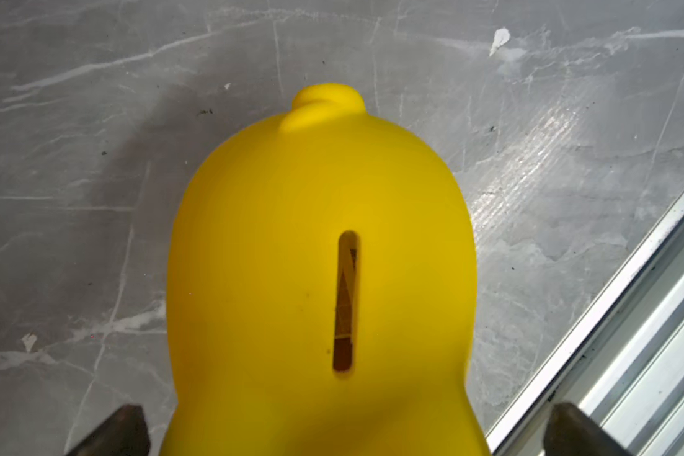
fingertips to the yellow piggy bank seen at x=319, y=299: 2.8 cm
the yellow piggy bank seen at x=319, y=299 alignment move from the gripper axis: left: 0.7 cm, then up: 2.3 cm
